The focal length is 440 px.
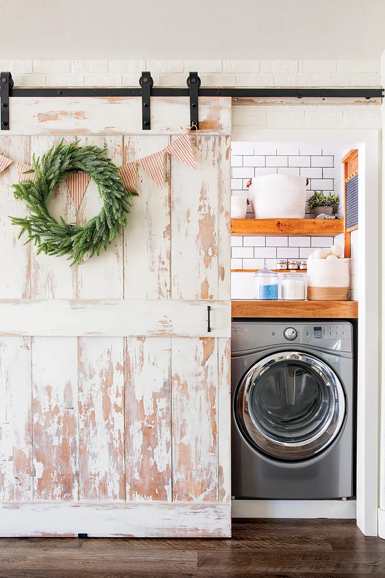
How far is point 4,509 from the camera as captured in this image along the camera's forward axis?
6.75 ft

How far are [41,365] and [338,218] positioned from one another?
1.86 metres

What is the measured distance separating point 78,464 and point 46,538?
1.23ft

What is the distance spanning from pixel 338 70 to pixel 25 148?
1.54 metres

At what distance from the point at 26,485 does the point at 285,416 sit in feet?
4.26

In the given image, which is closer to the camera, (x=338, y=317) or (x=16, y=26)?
(x=16, y=26)

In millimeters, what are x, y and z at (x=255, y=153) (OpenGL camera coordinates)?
(407, 876, -2846)

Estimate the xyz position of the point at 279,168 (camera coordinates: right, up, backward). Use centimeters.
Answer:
(56, 78, -286)

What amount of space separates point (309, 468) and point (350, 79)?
1.92m

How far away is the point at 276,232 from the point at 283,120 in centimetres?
62

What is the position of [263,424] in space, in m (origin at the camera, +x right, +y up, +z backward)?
(0.36, -0.68, -2.22)

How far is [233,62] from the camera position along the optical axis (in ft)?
6.95

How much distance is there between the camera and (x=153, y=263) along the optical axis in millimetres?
2072

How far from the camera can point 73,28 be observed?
6.16ft

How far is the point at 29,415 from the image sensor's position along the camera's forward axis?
6.81ft

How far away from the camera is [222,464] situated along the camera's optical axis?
2066 mm

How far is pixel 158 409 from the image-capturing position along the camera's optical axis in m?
2.07

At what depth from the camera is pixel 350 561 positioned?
6.17 feet

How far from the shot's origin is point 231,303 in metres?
2.21

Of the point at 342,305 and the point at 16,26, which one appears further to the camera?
the point at 342,305
